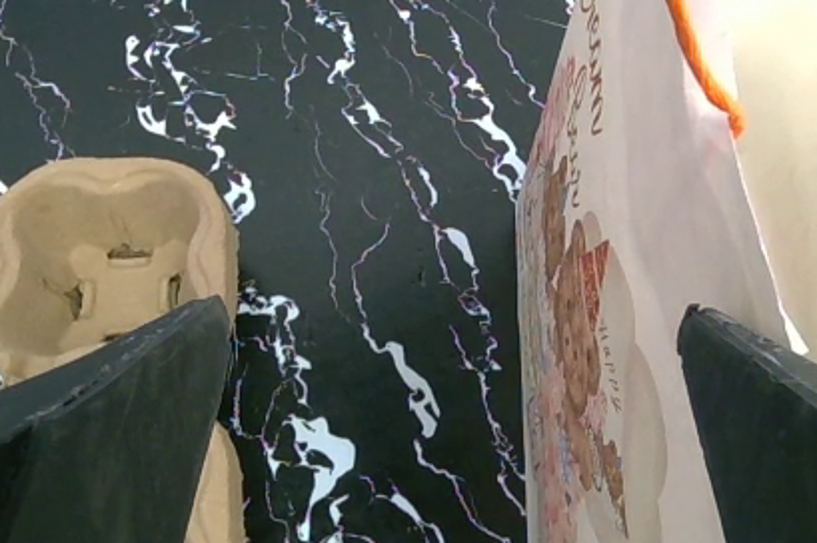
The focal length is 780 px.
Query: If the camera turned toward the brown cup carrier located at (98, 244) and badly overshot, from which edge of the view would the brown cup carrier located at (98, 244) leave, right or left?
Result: right
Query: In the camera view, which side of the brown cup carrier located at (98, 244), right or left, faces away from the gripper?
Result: left
